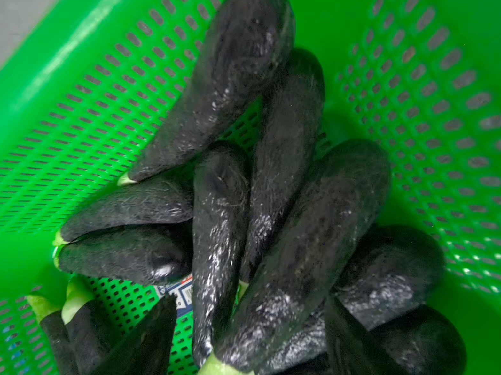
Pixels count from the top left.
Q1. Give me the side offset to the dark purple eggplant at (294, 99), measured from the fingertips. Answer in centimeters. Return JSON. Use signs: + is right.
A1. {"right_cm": 2.0}

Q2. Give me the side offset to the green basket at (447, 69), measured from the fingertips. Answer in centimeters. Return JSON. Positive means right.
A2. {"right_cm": 6.9}

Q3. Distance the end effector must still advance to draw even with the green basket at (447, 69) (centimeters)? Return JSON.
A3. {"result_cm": 2.4}

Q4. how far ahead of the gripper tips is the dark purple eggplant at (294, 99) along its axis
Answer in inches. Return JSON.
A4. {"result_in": 2.0}

